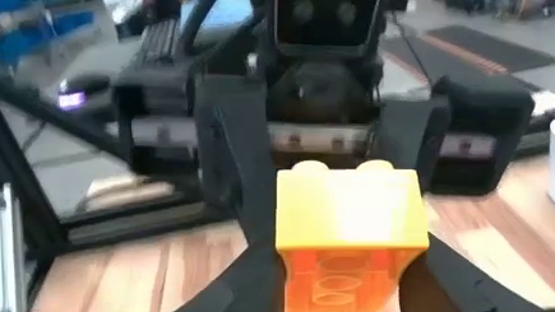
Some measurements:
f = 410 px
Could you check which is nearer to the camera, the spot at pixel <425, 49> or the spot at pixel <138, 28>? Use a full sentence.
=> In this photo, of the spot at pixel <425, 49> and the spot at pixel <138, 28>, the one closer to the camera is the spot at pixel <138, 28>.
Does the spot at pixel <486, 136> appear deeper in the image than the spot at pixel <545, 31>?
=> no
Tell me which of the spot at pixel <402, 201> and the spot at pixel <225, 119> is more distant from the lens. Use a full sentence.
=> Between the spot at pixel <402, 201> and the spot at pixel <225, 119>, the one lying at greater depth is the spot at pixel <225, 119>.
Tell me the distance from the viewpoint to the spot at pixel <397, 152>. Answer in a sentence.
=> The distance from the camera to the spot at pixel <397, 152> comes out to 16.2 cm.
